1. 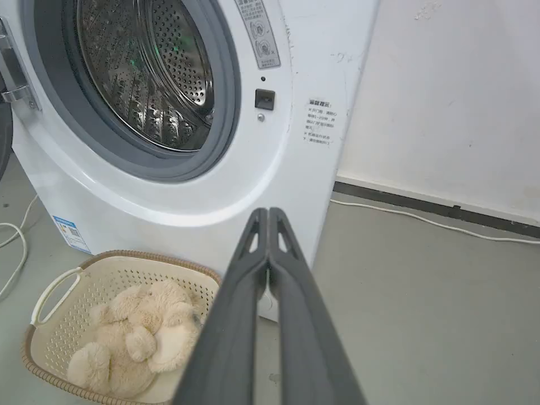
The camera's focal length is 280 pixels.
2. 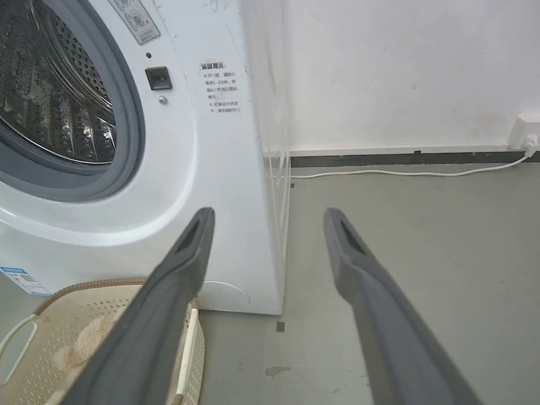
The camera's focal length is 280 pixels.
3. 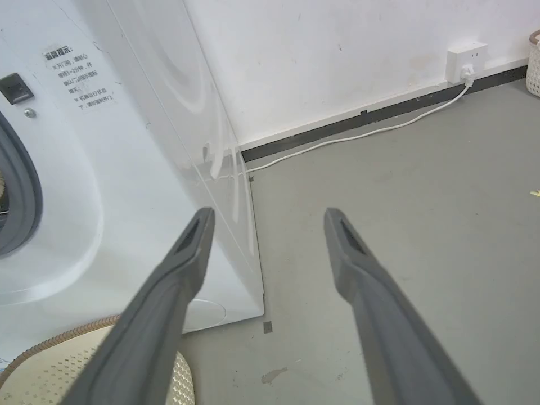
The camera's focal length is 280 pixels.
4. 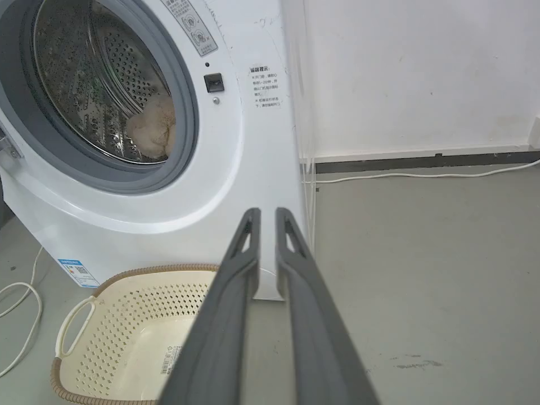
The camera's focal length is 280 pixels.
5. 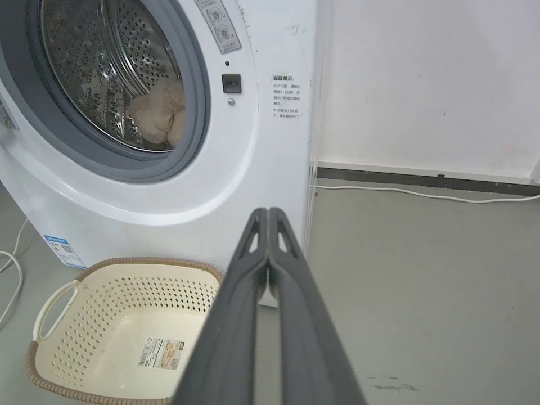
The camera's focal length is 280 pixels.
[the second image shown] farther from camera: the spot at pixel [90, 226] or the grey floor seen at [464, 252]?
The grey floor seen at [464, 252] is the more distant one.
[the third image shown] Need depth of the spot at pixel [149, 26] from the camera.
Somewhere near 30.6 centimeters.
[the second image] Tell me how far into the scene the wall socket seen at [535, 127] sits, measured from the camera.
Depth: 74.6 centimeters.
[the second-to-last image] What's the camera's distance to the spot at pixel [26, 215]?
Around 55.0 centimeters.
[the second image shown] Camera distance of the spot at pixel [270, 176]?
The depth is 35.9 centimeters.
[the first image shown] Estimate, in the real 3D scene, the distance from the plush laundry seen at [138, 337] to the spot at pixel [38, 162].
38.6 centimeters or so.
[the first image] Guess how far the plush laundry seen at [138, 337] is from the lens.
Approximately 42.4 centimeters.
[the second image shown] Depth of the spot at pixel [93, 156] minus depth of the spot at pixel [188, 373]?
The spot at pixel [93, 156] is farther by 17.1 centimeters.
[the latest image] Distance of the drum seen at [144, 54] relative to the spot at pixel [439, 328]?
About 87.6 centimeters, straight-line.
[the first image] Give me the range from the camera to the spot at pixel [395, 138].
About 80.3 centimeters from the camera.
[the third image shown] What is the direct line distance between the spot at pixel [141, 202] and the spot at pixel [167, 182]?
Estimated: 4.1 centimeters.
